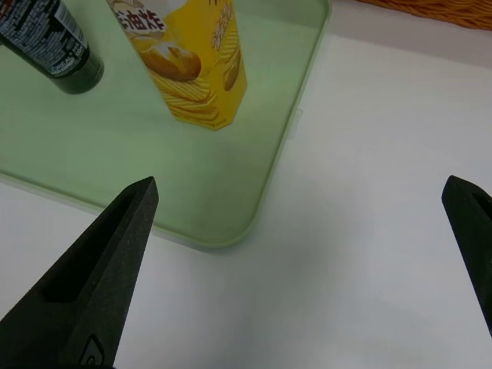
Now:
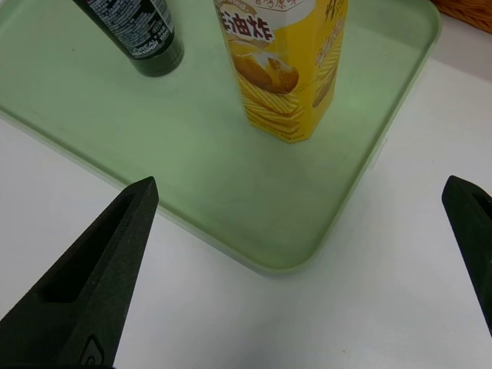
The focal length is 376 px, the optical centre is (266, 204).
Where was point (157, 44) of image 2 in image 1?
[74, 60]
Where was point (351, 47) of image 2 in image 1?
[256, 36]
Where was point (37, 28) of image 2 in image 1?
out of view
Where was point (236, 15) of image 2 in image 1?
[128, 12]
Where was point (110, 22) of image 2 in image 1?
[21, 44]
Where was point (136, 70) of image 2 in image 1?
[60, 90]
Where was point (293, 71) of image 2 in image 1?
[193, 55]
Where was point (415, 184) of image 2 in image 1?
[333, 145]
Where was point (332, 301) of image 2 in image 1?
[277, 263]
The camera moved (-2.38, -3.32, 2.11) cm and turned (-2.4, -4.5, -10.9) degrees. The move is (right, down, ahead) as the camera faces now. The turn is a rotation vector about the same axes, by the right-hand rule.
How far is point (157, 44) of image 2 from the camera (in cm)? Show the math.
Match in image 1: (74, 60)
Lens distortion: small
Without the rotation = (74, 60) rotated by (2.4, 4.5, 10.9) degrees = (138, 16)
Parallax in y = 16 − 44 = -28 px
Pixels from centre = 16 − 204 = -188 px
Depth = (focal length × move down − pixels from centre × move ahead) ÷ parallax = (376 × (-3.32) − (-188) × 2.11) ÷ (-28) = (-1248.32 − (-396.68)) ÷ (-28) = -851.64 ÷ (-28) = 30.4 cm
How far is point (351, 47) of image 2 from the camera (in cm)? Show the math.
Match in image 1: (256, 36)
Lens distortion: small
Without the rotation = (256, 36) rotated by (2.4, 4.5, 10.9) degrees = (320, 20)
Parallax in x = 320 − 351 = -31 px
Pixels from centre = 320 − 266 = 54 px
Depth = (focal length × move right − pixels from centre × move ahead) ÷ parallax = (376 × (-2.38) − 54 × 2.11) ÷ (-31) = (-894.88 − 113.94) ÷ (-31) = -1008.82 ÷ (-31) = 32.5 cm
